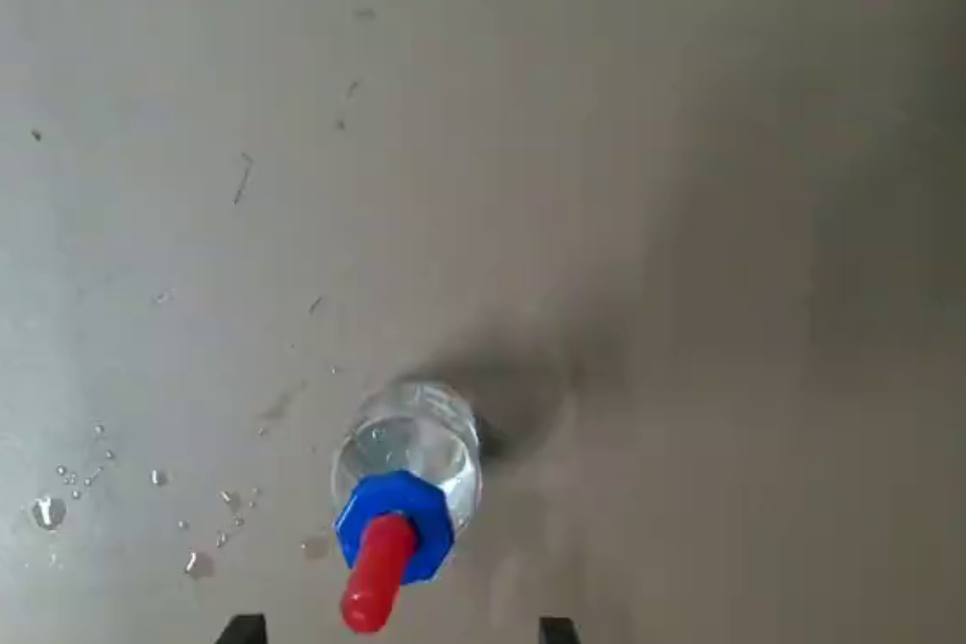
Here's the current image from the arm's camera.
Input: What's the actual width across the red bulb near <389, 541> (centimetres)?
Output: 1.3 cm
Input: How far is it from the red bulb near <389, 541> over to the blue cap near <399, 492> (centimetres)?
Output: 1.7 cm
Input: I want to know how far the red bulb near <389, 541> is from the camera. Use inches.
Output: 7.5 in
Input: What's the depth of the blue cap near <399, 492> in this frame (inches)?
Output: 7.9 in
